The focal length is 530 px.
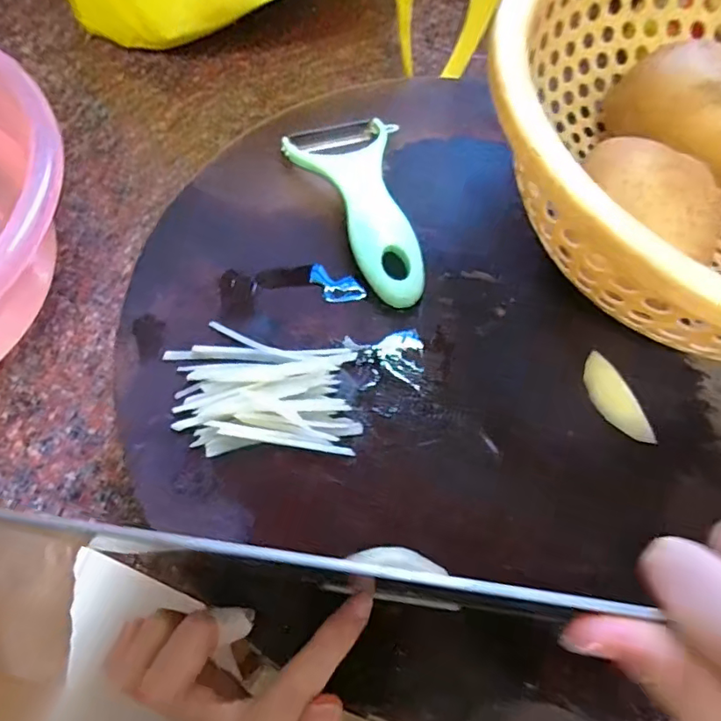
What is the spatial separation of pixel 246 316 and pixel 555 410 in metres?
0.155

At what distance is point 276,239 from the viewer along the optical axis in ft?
0.928

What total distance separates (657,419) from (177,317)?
23.1 cm

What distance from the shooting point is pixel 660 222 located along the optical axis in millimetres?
222

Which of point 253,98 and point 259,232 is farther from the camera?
point 253,98

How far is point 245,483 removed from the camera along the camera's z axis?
0.745ft

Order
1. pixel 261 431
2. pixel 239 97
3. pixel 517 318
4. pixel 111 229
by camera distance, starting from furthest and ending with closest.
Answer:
1. pixel 239 97
2. pixel 111 229
3. pixel 517 318
4. pixel 261 431

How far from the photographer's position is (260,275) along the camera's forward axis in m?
0.273

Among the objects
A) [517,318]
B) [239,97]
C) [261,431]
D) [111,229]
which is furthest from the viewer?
[239,97]

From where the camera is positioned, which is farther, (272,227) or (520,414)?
(272,227)

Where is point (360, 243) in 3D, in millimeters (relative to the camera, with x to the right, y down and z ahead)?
(0, -58, 265)

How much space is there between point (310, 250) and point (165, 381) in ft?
0.329

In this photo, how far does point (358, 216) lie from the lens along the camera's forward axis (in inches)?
10.63

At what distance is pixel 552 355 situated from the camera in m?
0.260

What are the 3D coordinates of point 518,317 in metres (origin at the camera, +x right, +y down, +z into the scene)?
(0.080, -0.022, 0.268)

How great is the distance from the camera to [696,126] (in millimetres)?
253

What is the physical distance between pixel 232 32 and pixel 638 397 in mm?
378

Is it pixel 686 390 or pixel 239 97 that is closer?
pixel 686 390

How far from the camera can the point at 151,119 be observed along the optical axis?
0.370m

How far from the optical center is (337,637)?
0.646 feet

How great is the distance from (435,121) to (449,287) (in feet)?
0.411

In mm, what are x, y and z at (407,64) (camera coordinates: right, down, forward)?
(30, -190, 341)

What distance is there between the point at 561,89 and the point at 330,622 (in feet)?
0.944
